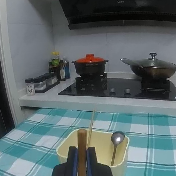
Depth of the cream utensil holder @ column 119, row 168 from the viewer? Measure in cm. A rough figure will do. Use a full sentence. By my estimate, the cream utensil holder @ column 119, row 168 is 29 cm from the camera.
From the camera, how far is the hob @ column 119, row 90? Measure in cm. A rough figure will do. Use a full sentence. By my estimate, the hob @ column 119, row 90 is 95 cm from the camera.
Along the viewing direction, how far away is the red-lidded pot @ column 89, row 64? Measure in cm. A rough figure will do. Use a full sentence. The red-lidded pot @ column 89, row 64 appears at a camera distance of 100 cm.
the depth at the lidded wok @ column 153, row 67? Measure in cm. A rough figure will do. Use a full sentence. The lidded wok @ column 153, row 67 lies at roughly 82 cm from the camera.
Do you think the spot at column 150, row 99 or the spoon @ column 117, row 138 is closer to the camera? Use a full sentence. Depth-wise, of the spot at column 150, row 99 and the spoon @ column 117, row 138, the nearer is the spoon @ column 117, row 138.
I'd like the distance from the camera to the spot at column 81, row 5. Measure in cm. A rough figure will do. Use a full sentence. The z-distance from the camera to the spot at column 81, row 5 is 105 cm.
